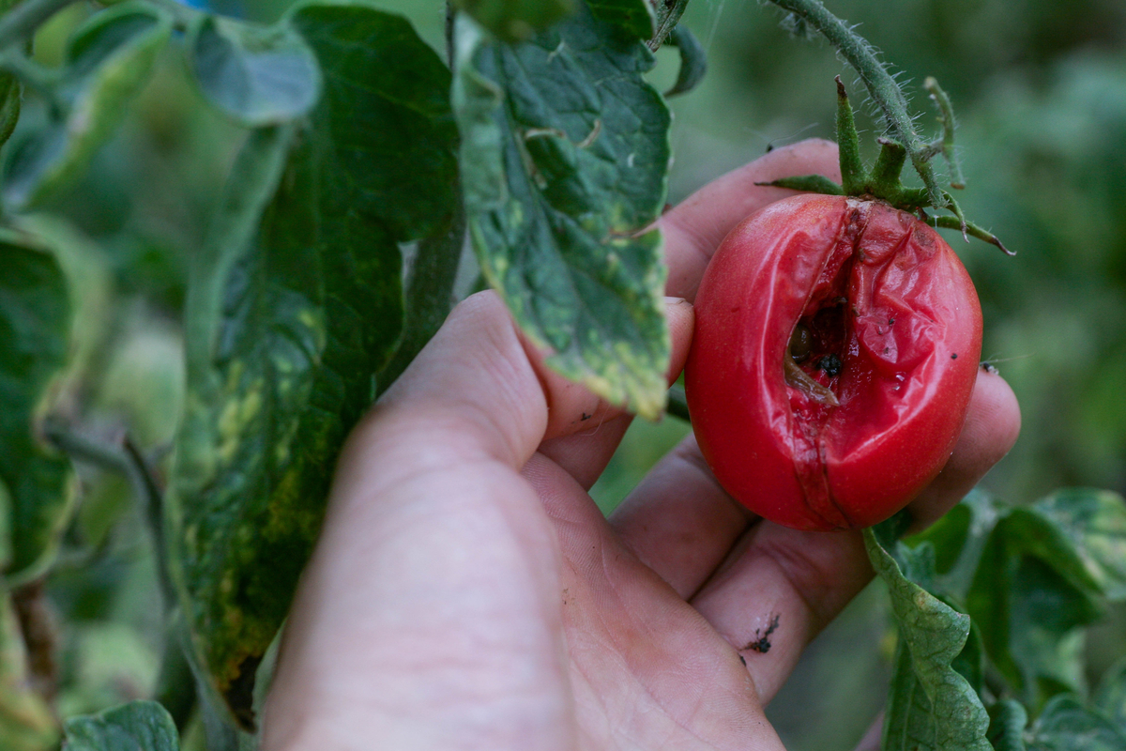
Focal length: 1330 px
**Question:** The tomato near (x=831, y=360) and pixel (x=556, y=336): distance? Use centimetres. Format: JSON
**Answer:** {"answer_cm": 7.6}

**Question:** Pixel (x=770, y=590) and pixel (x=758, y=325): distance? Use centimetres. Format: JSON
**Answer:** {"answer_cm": 9.1}

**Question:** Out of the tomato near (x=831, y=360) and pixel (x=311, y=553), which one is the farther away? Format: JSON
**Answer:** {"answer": "tomato near (x=831, y=360)"}

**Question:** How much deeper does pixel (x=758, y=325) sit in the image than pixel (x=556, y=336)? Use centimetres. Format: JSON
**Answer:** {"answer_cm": 3.9}

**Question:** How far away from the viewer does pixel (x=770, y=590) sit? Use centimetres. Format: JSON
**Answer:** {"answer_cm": 31.2}

